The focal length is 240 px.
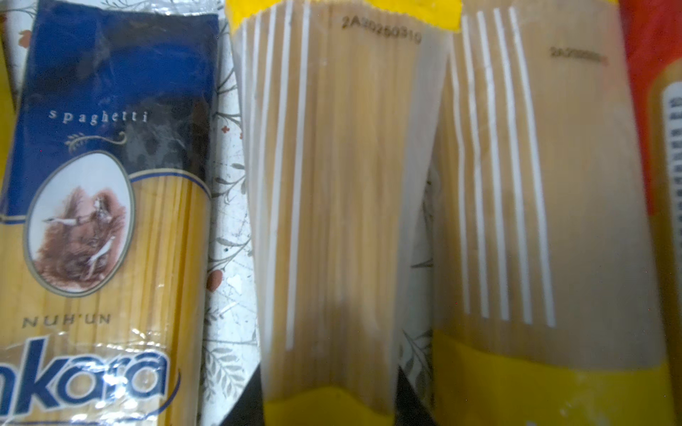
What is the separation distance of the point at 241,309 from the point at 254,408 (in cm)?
6.6

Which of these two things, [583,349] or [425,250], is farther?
[425,250]

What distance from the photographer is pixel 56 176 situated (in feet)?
0.33

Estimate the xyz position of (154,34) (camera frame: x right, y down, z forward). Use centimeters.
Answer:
(-8.4, -7.8, 11.5)

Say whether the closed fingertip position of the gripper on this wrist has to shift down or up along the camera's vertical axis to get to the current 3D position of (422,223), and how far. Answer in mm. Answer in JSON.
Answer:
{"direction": "up", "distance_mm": 43}

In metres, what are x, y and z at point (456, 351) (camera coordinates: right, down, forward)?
(0.048, 0.050, 0.089)

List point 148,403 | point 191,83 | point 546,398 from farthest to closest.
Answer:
point 191,83 > point 148,403 > point 546,398

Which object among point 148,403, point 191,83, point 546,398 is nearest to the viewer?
point 546,398

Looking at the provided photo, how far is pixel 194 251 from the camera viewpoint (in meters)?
0.11

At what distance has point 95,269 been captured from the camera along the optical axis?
0.10 meters

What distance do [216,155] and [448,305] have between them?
131 millimetres

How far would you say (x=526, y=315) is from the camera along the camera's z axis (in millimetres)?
80

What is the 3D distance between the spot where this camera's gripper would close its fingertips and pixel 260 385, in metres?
0.04

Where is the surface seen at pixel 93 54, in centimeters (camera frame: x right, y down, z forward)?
(-10.8, -6.6, 11.0)

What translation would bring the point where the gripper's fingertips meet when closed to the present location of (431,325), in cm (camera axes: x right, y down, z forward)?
(4.8, 0.0, 1.7)

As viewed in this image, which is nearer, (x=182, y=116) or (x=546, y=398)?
(x=546, y=398)

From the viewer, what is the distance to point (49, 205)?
3.89 inches

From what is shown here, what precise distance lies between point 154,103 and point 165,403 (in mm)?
122

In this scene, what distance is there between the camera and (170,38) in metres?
0.12

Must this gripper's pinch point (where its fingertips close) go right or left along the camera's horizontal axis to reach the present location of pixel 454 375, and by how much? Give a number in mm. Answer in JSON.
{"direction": "right", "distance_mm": 48}

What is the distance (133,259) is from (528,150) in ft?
0.52

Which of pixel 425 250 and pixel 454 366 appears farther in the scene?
pixel 425 250

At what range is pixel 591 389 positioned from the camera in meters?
0.07

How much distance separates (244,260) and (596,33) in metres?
0.17

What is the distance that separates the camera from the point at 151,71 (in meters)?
0.11

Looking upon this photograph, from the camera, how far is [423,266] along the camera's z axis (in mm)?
114

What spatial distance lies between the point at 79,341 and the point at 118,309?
0.02 meters
